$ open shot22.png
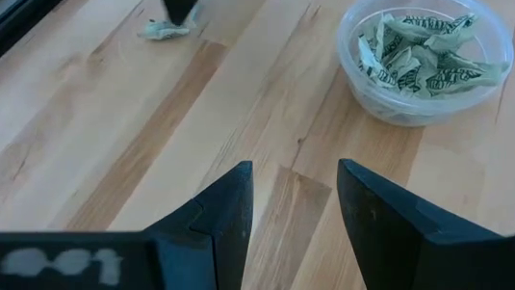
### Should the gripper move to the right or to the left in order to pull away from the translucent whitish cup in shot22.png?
left

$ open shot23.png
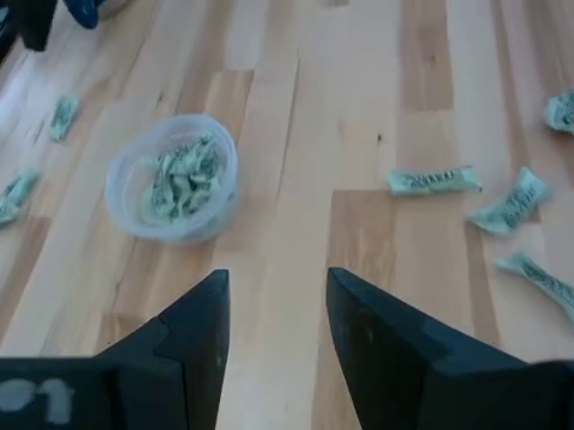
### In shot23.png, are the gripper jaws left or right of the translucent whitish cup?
right

